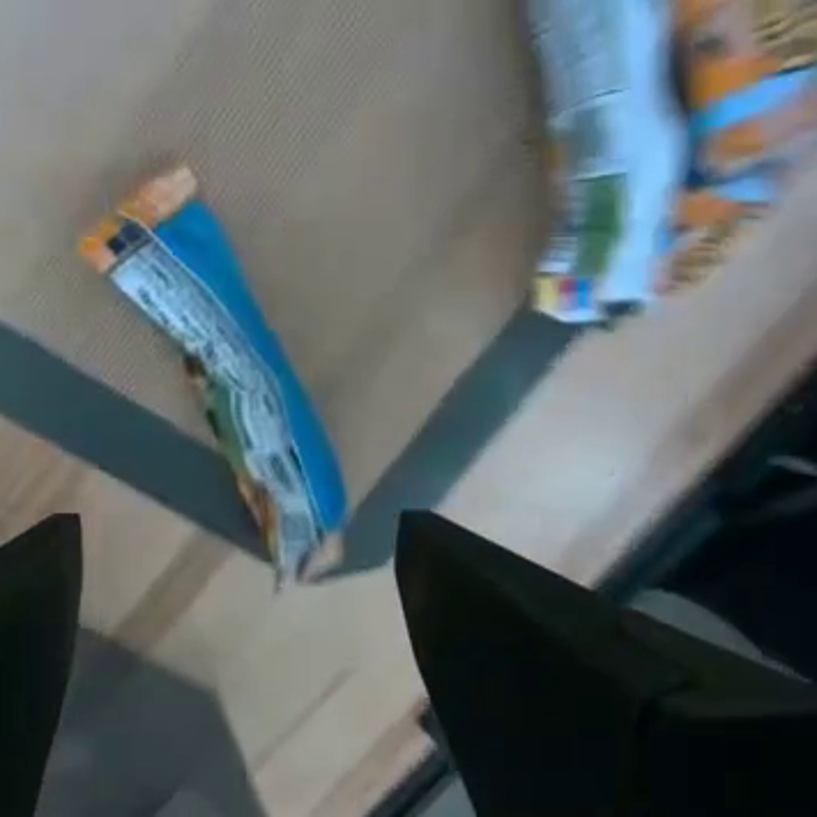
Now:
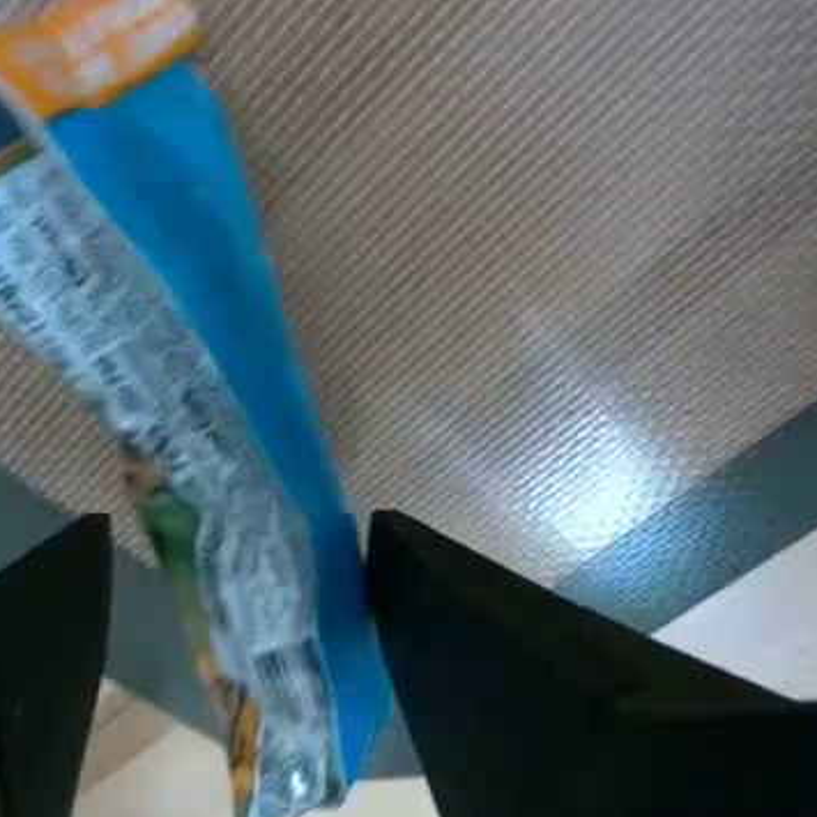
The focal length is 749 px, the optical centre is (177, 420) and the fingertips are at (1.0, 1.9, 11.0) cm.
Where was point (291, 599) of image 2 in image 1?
[277, 422]
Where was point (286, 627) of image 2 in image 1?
[277, 438]
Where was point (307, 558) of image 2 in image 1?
[278, 396]
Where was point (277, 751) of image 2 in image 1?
[286, 511]
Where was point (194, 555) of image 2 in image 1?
[227, 402]
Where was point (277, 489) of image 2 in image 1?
[262, 363]
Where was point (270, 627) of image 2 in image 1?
[269, 438]
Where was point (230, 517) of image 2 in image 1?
[243, 386]
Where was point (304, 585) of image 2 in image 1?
[283, 414]
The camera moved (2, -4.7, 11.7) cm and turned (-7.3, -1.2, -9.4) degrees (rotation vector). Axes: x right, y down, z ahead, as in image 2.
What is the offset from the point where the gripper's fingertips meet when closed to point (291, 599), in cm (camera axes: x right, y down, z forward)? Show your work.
In image 1: (277, 422)
Lens distortion: small
Without the rotation = (277, 422) rotated by (7.3, 1.2, 9.4) degrees = (300, 344)
Parallax in y = 344 - 599 = -255 px
Pixels from centre = 344 - 420 = -76 px
Depth = (focal length * move down - pixels from centre * move ahead) / parallax = (749 * (-4.7) - (-76) * 11.7) / (-255) = (-3520.3 - (-889.2)) / (-255) = -2631.1 / (-255) = 10.3 cm
Right of the camera = (x - centre x) * depth / focal length = (291 - 177) * 10.3 / 749 = 1.6 cm
Down from the camera = (y - centre y) * depth / focal length = (599 - 420) * 10.3 / 749 = 2.5 cm
Offset = (right, down, depth) - fingertips = (1.6, 2.5, 10.3) - (1.0, 1.9, 11.0) = (0.6, 0.6, -0.7) cm
Between the fingers? yes
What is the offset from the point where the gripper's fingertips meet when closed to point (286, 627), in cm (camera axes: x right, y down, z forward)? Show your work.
In image 1: (277, 438)
Lens distortion: small
Without the rotation = (277, 438) rotated by (7.3, 1.2, 9.4) degrees = (297, 360)
Parallax in y = 360 - 627 = -267 px
Pixels from centre = 360 - 420 = -60 px
Depth = (focal length * move down - pixels from centre * move ahead) / parallax = (749 * (-4.7) - (-60) * 11.7) / (-267) = (-3520.3 - (-702)) / (-267) = -2818.3 / (-267) = 10.6 cm
Right of the camera = (x - centre x) * depth / focal length = (286 - 177) * 10.6 / 749 = 1.5 cm
Down from the camera = (y - centre y) * depth / focal length = (627 - 420) * 10.6 / 749 = 2.9 cm
Offset = (right, down, depth) - fingertips = (1.5, 2.9, 10.6) - (1.0, 1.9, 11.0) = (0.5, 1.0, -0.4) cm
Between the fingers? yes
